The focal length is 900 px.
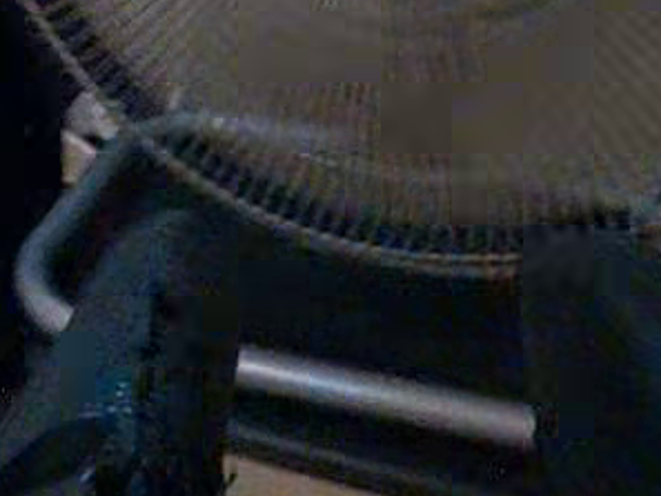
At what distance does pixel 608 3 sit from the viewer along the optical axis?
1.199 feet

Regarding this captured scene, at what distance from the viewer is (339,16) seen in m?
0.397

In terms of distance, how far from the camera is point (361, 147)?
0.462 meters

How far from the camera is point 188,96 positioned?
46.5 centimetres

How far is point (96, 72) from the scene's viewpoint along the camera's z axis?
47.1 centimetres

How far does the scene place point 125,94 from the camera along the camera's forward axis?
0.478 meters

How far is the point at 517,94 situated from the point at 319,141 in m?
0.107

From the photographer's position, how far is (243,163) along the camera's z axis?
48.9 centimetres

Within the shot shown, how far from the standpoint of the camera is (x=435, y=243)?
49.6cm

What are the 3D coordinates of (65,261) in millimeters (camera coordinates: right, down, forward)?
(-156, 7, 530)

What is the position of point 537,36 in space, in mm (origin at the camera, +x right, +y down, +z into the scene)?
(89, -91, 384)

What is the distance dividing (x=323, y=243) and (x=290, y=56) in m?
0.114

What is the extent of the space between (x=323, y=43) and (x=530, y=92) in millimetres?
97

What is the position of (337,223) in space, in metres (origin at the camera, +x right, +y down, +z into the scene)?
(0.004, -0.014, 0.508)

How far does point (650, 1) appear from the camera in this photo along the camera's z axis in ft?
1.179

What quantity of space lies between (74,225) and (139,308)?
1.634 feet
